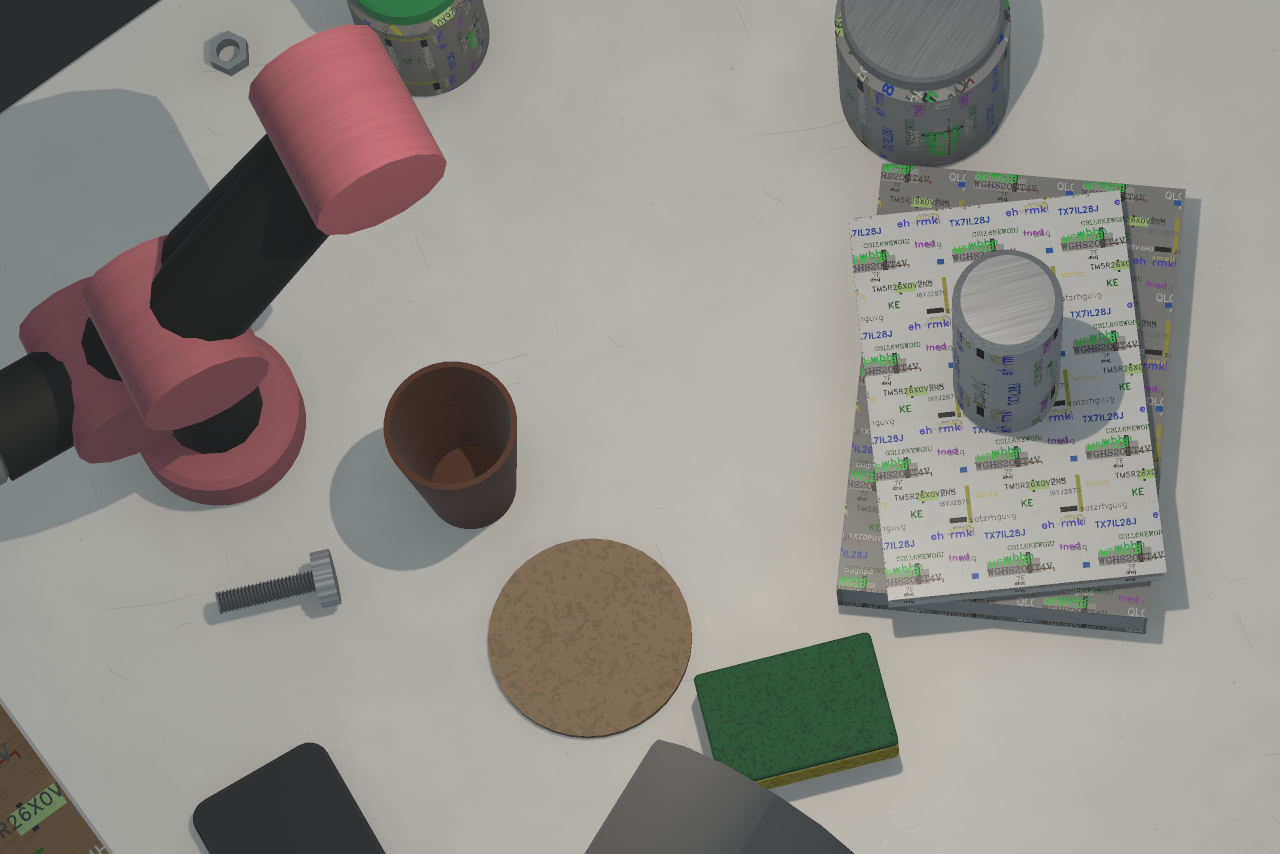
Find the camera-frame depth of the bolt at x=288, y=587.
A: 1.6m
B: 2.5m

B

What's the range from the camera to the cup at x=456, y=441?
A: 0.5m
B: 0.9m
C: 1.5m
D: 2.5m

D

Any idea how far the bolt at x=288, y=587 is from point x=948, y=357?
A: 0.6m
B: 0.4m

B

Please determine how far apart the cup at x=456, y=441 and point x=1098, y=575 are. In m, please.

0.3m

